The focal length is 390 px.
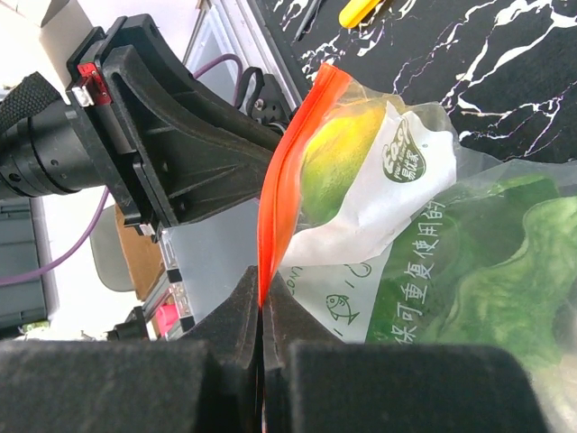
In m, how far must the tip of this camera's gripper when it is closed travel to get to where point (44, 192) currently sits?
0.146

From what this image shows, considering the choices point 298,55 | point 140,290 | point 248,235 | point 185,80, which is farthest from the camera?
point 140,290

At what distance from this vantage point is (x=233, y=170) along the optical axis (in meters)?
0.222

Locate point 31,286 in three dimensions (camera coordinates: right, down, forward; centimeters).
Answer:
(-135.0, 36.6, 195.6)

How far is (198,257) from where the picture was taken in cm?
74.8

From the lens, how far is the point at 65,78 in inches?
6.75

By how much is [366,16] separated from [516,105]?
0.555 ft

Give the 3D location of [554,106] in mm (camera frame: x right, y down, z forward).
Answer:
(172, -71, 262)

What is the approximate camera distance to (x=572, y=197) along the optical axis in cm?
25.9

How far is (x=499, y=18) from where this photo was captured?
28.3 centimetres

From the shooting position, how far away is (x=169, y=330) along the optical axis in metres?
0.876

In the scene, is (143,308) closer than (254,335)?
No

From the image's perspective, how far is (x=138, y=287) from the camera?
1.256m

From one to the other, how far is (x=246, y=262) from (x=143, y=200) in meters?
0.397

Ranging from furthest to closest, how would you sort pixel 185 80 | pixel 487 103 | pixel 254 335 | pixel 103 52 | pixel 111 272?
pixel 111 272
pixel 487 103
pixel 185 80
pixel 103 52
pixel 254 335

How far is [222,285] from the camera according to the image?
67.8 centimetres

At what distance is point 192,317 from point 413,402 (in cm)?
82.4

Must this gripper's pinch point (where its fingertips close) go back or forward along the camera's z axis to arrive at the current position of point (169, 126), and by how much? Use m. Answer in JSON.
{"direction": "forward", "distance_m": 0.043}

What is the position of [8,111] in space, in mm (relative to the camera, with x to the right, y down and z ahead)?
(-146, -55, 194)

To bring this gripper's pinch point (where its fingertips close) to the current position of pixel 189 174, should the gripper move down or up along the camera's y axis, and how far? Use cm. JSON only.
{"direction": "up", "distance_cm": 4.4}

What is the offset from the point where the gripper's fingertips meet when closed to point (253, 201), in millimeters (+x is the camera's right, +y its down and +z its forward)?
(-41, -42, 419)

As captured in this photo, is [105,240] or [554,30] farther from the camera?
[105,240]

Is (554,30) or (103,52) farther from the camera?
(554,30)

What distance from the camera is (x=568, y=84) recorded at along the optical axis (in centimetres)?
25.4

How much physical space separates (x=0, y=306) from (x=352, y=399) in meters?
2.392

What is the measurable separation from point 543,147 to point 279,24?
1.108 feet

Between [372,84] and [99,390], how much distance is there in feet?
1.261
